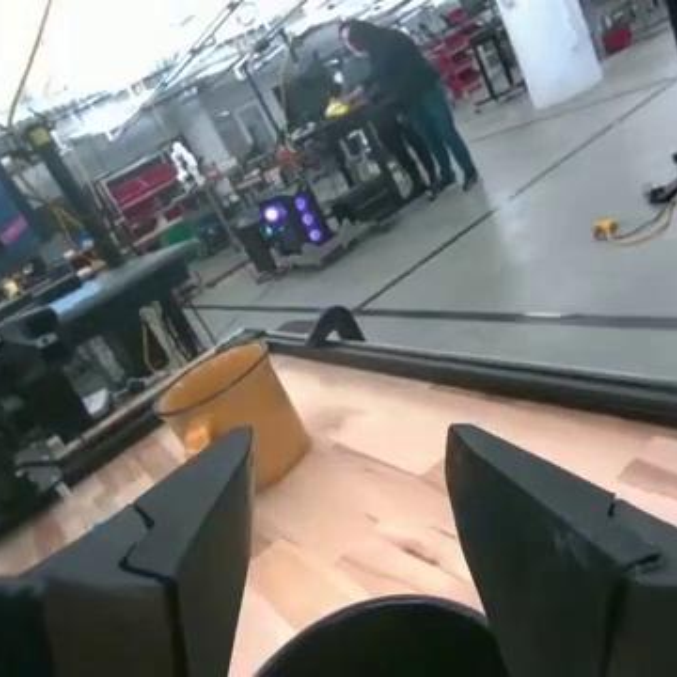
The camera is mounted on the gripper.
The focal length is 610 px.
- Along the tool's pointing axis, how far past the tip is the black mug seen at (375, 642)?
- 7.3 cm
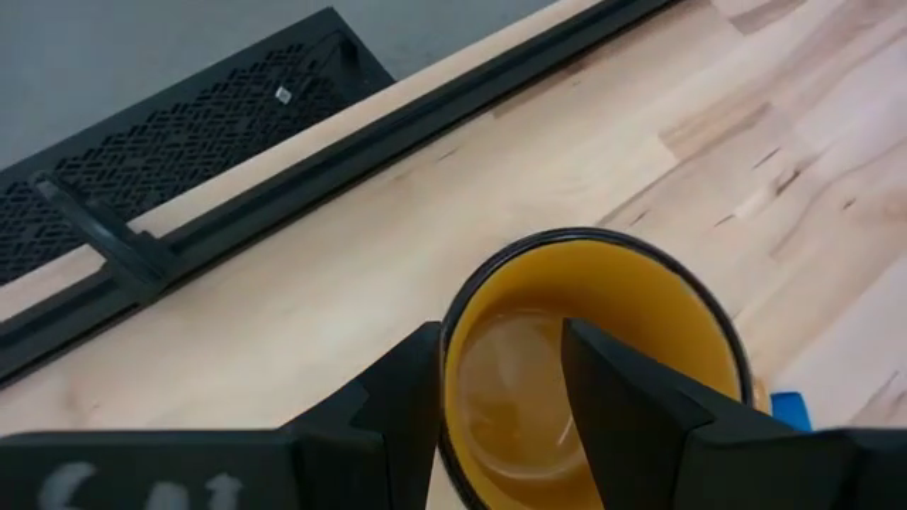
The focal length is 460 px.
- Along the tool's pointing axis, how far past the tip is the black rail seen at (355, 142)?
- 17.7 cm
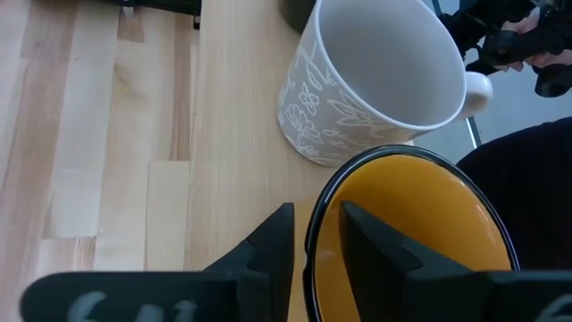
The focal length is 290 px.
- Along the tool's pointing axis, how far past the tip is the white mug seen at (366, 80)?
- 12.4 cm
